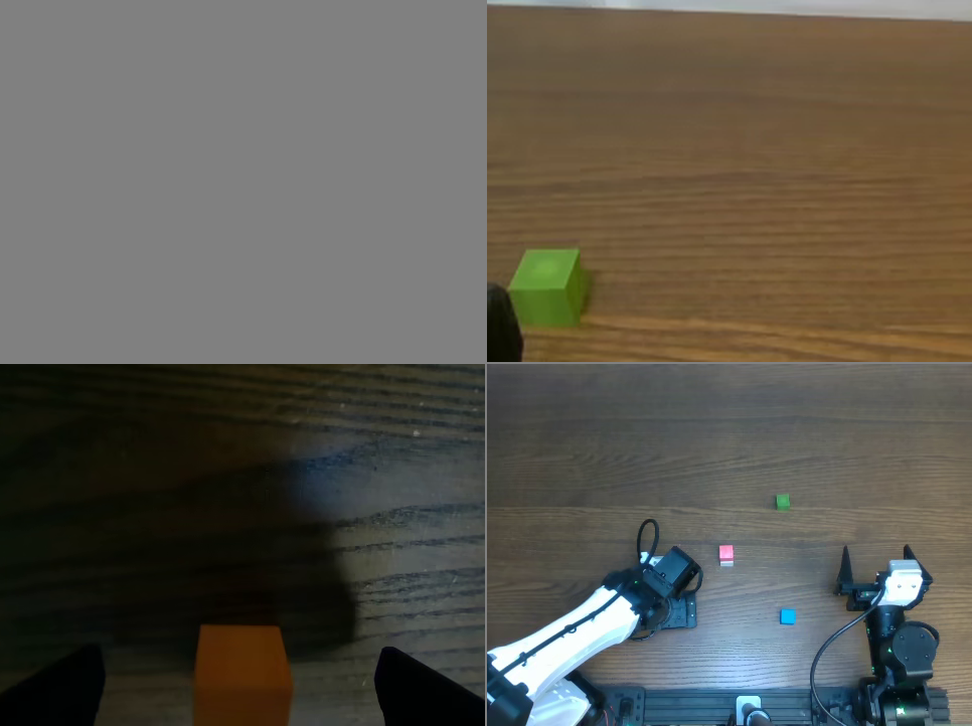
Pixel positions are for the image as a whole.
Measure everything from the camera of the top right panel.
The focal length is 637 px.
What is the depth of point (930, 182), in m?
0.41
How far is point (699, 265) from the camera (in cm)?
34.2
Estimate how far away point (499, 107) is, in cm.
47.5
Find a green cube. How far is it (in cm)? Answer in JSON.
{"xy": [549, 287], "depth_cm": 29.6}
